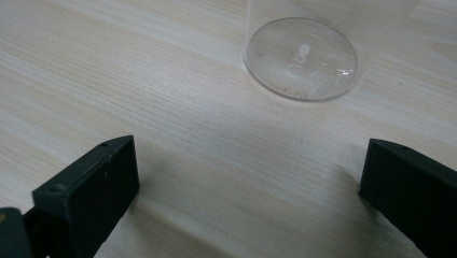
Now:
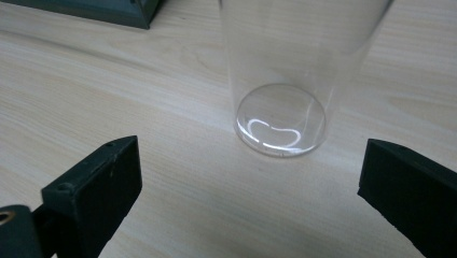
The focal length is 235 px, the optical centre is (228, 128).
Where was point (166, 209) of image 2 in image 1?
[155, 154]
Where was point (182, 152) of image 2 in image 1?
[178, 87]
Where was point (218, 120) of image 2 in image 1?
[224, 54]
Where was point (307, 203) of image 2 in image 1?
[335, 155]
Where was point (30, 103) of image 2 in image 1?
out of view
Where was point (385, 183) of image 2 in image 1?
on the gripper
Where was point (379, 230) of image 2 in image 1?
hidden
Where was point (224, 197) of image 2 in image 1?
[231, 143]
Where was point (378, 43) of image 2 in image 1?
out of view
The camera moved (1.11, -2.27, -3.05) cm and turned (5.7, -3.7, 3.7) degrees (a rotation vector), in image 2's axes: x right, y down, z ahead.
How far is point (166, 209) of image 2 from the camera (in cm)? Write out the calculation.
In image 1: (155, 154)
Lens distortion: small
Corrected for the turn = (155, 154) rotated by (-5.7, 3.7, -3.7) degrees = (173, 182)
Disparity in y = 182 - 209 = -27 px
Pixels from centre = 182 - 128 = 54 px
Depth = (focal length · move down - pixels from centre · move ahead) / disparity = (235 · (-2.27) - 54 · (-3.05)) / (-27) = (-533.45 - (-164.7)) / (-27) = -368.75 / (-27) = 13.7 cm
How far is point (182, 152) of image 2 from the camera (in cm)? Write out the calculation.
In image 1: (178, 87)
Lens distortion: small
Corrected for the turn = (178, 87) rotated by (-5.7, 3.7, -3.7) degrees = (192, 114)
Disparity in y = 114 - 152 = -38 px
Pixels from centre = 114 - 128 = -14 px
Depth = (focal length · move down - pixels from centre · move ahead) / disparity = (235 · (-2.27) - (-14) · (-3.05)) / (-38) = (-533.45 - 42.7) / (-38) = -576.15 / (-38) = 15.2 cm
